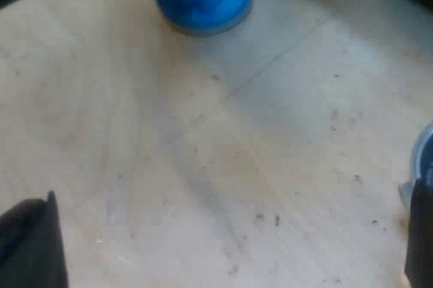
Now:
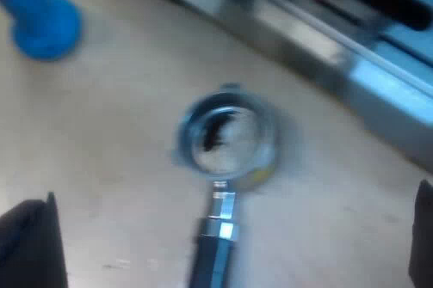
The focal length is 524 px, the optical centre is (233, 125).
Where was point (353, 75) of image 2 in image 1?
out of view
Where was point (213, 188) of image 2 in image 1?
out of view
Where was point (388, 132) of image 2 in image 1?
out of view
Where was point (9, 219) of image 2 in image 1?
on the gripper
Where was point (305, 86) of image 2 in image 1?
out of view
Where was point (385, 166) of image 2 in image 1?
out of view
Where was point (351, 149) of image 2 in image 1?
out of view
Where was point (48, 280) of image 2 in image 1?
on the gripper
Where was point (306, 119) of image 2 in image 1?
out of view
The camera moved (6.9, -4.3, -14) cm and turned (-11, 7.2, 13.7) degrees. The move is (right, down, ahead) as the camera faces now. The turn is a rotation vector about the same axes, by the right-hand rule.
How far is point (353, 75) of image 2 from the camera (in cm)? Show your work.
In image 1: out of view, so can't triangulate
Depth ≈ 30.3 cm
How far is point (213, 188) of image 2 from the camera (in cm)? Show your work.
In image 1: out of view, so can't triangulate
Depth ≈ 34.1 cm
